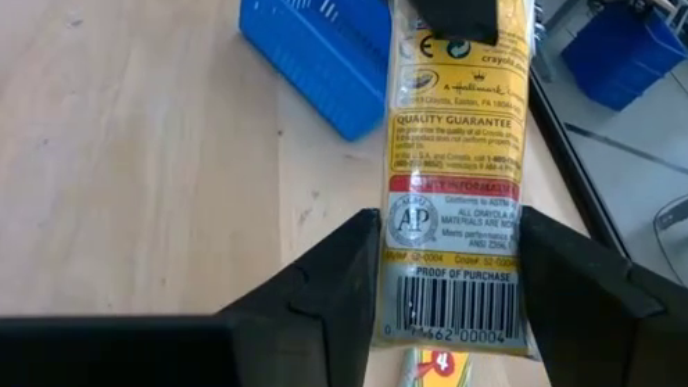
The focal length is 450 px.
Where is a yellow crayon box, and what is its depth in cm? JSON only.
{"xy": [458, 146], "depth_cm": 9.6}
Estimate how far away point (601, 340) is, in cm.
6.6
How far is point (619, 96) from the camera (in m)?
3.22
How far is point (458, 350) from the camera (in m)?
0.09
